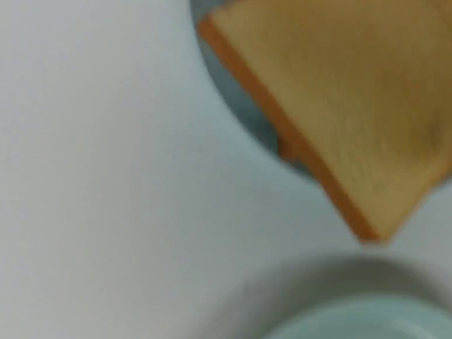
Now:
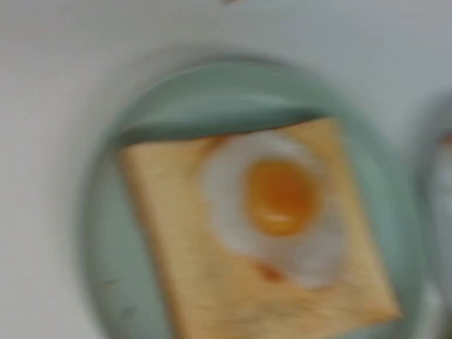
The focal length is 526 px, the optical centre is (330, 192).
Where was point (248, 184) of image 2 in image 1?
out of view
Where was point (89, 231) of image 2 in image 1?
out of view
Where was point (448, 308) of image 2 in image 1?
out of view
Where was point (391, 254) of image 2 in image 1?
out of view
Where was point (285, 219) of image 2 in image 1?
out of view
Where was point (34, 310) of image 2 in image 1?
out of view
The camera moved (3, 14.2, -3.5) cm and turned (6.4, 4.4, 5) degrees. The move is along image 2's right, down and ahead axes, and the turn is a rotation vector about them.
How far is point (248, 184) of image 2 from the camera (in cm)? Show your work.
In image 1: out of view, so can't triangulate
Estimated depth ≈ 25.8 cm
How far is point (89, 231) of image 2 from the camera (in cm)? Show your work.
In image 1: out of view, so can't triangulate
Estimated depth ≈ 23.3 cm
